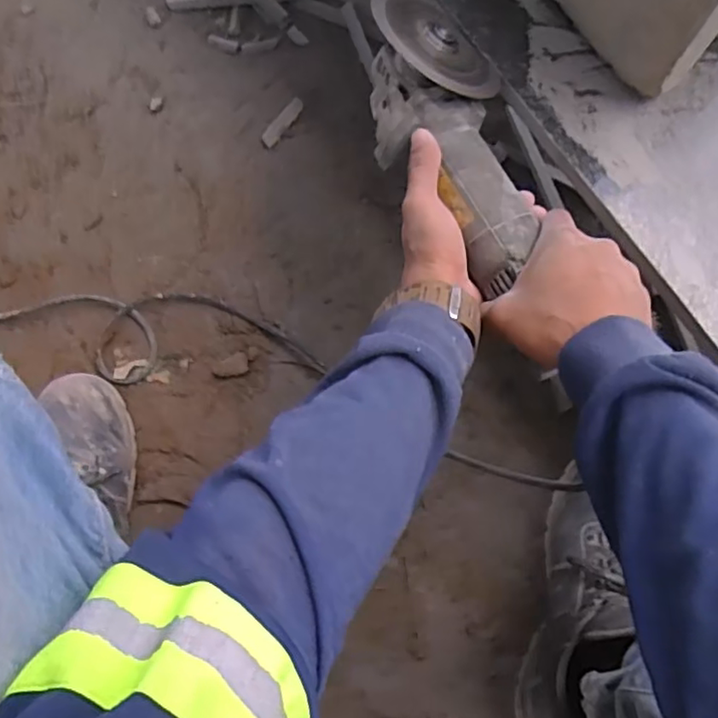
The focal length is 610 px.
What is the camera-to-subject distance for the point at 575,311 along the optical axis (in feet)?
1.112

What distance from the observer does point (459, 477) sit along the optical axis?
647 mm

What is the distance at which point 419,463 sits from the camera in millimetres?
338

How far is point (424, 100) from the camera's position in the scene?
408 millimetres

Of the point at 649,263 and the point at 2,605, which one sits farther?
the point at 649,263

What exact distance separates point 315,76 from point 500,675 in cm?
68.5

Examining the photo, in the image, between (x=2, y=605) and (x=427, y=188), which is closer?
(x=2, y=605)

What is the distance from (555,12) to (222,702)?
19.15 inches

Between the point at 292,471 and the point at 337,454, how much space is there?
24 millimetres

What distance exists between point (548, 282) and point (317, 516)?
19.0cm

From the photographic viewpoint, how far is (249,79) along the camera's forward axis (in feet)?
2.397

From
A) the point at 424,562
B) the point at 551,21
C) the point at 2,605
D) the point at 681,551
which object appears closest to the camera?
the point at 2,605

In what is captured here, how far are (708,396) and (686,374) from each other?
0.045 ft

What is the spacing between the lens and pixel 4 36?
74.0 centimetres

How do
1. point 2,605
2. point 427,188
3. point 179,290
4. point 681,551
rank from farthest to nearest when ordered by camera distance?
point 179,290 > point 427,188 > point 681,551 > point 2,605

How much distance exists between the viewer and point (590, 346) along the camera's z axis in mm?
322

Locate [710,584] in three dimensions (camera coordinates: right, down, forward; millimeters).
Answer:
(141, 91, 245)

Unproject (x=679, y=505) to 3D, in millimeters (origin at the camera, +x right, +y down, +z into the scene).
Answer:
(140, 64, 266)

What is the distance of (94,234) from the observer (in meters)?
0.696

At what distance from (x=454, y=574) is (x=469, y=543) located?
1.34 inches

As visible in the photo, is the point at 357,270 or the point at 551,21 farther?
the point at 357,270

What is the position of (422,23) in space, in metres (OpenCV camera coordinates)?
(0.044, -0.234, 0.424)

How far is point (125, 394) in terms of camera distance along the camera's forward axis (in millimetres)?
664
